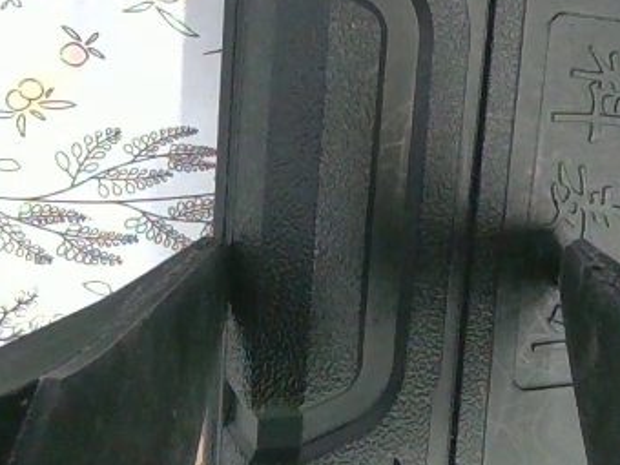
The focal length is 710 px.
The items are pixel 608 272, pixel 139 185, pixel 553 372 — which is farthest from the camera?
pixel 139 185

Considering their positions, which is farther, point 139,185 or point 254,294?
point 139,185

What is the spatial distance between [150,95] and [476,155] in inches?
3.49

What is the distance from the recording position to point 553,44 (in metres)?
0.131

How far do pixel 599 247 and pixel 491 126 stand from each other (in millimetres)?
37

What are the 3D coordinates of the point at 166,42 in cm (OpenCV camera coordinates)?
(-3.5, -4.7, 17.9)

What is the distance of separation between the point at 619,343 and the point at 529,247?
1.42 inches

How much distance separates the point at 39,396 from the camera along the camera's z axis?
0.079 metres

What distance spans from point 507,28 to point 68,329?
3.55 inches

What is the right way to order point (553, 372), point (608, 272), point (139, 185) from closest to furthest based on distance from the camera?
1. point (608, 272)
2. point (553, 372)
3. point (139, 185)

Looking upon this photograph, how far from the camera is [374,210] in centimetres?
12.8

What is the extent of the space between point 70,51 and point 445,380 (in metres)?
0.116

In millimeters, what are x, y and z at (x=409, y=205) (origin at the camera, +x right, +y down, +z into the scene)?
(18, -5, 130)

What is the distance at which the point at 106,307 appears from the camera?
0.364ft

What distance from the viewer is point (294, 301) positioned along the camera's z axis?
127 mm

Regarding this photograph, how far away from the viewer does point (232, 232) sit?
5.50 inches

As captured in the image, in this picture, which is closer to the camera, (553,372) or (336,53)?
(336,53)

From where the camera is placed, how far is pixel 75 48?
0.174 meters

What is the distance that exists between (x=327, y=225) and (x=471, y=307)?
35 mm

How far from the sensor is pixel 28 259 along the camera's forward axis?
0.599ft

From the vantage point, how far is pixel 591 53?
0.134 metres

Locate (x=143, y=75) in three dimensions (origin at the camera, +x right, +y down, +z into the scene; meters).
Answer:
(-0.041, -0.039, 0.179)

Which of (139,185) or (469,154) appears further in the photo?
(139,185)
